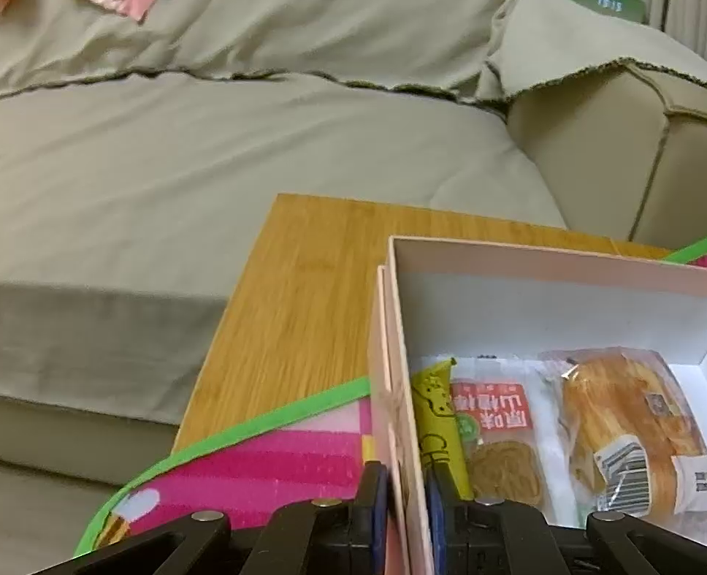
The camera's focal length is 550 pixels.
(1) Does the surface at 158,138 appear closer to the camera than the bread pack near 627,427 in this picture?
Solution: no
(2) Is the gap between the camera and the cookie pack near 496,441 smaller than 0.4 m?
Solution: yes
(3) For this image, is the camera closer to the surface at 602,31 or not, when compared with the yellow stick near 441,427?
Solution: no
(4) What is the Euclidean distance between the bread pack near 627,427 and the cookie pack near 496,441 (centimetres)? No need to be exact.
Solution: 5
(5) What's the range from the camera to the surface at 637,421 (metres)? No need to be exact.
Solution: 0.19
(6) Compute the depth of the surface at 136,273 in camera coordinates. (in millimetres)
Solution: 467
